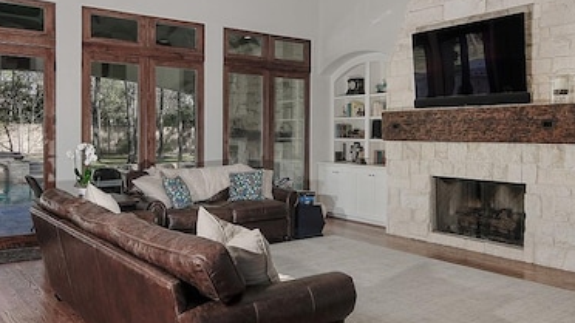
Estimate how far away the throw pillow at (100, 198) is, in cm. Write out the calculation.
Edges: (85, 191), (121, 211)
True span: about 30.0 cm
Apparent span = sqrt((121 - 85)^2 + (211 - 191)^2) = 41 px
Focal length: about 550 px
Distance = focal length * true span / apparent span = 550 * 30.0 / 41 = 402.4 cm
